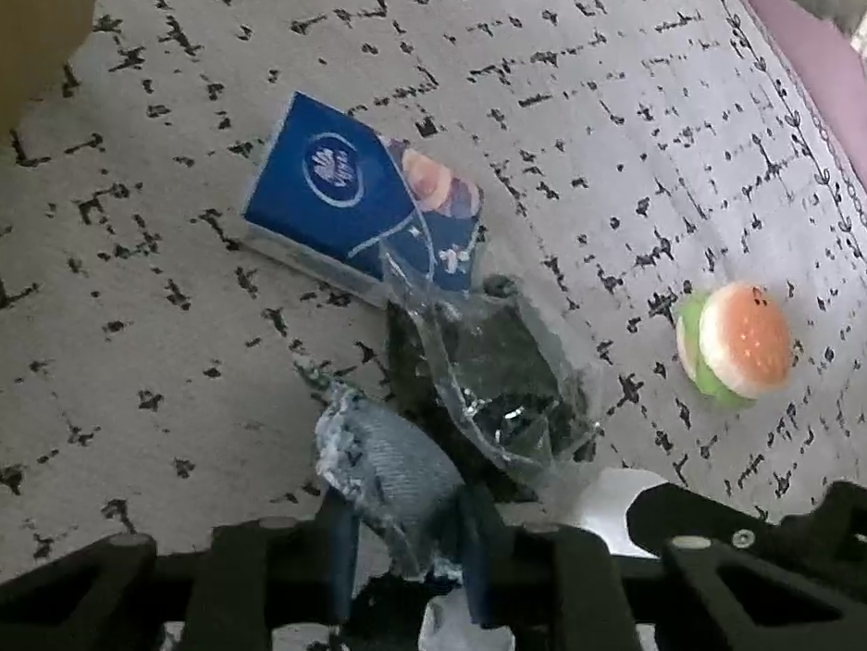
the blue tissue pack observed depth: 0.189 m
the blue tissue pack physical width: 0.069 m
